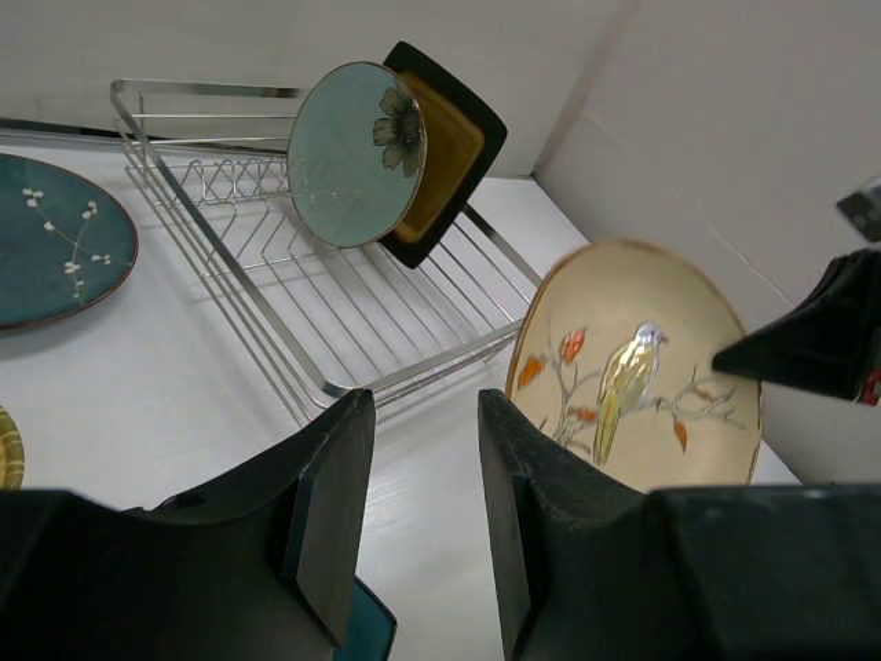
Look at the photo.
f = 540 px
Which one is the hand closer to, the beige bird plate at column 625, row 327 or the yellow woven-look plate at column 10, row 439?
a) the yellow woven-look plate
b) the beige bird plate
b
